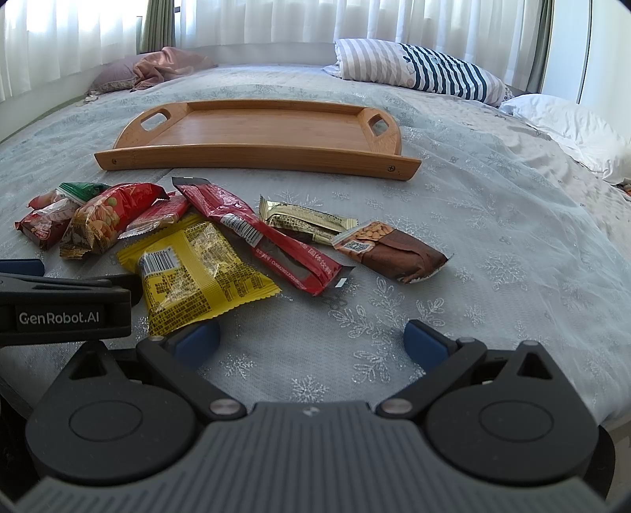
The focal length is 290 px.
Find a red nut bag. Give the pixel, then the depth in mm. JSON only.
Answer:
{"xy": [106, 217], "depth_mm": 161}

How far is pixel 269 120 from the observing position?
410 millimetres

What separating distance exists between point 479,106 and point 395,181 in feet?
3.521

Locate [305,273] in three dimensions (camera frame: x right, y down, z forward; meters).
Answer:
(-0.004, 0.012, 0.163)

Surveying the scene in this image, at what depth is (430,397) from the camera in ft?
0.193

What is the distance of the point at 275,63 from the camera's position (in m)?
1.449

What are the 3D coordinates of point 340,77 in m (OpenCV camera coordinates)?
(0.109, -0.699, 1.035)

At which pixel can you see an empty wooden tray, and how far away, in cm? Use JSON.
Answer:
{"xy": [256, 158], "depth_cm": 28.1}

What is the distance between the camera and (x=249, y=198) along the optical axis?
0.244 m

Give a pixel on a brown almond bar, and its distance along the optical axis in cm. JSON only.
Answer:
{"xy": [390, 252], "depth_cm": 17.9}

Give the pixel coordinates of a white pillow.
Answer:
(572,130)

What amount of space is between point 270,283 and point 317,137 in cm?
25.9

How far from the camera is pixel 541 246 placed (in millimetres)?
218

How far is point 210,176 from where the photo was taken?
27.3 centimetres

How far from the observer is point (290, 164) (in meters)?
0.285

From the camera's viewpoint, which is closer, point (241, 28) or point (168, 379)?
point (168, 379)

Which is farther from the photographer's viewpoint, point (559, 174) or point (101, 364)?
point (559, 174)

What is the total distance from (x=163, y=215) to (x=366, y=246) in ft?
0.434

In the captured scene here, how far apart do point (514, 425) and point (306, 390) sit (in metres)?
0.093

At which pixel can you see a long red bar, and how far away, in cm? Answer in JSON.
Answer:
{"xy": [264, 236], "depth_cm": 16.9}

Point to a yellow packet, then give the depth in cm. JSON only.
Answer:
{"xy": [197, 272], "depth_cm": 15.2}

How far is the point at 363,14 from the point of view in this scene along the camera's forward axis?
3.946 ft

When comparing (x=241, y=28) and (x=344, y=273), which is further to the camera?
(x=241, y=28)
